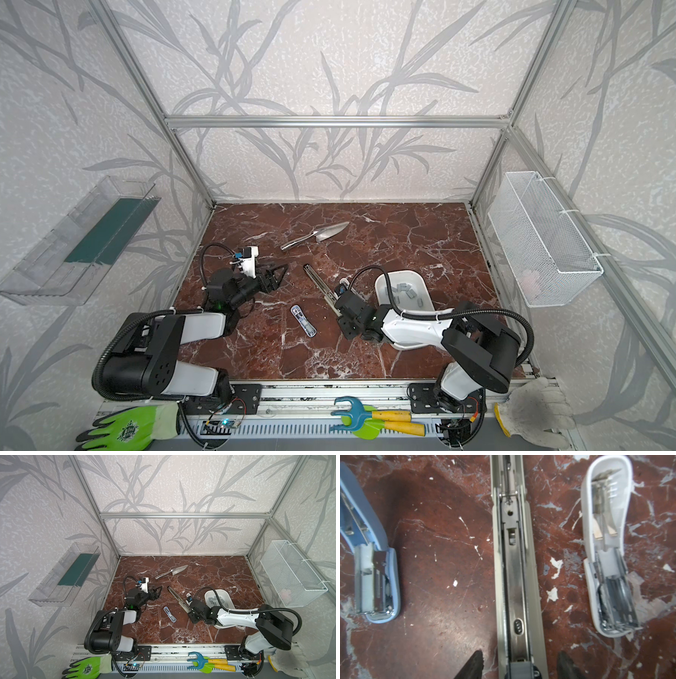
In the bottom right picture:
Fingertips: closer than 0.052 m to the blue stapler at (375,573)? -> No
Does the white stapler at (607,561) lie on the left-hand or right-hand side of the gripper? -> Measured against the claw, the white stapler at (607,561) lies right.
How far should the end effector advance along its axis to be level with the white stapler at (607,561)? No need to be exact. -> The gripper's remaining advance to be level with the white stapler at (607,561) is 3 cm.
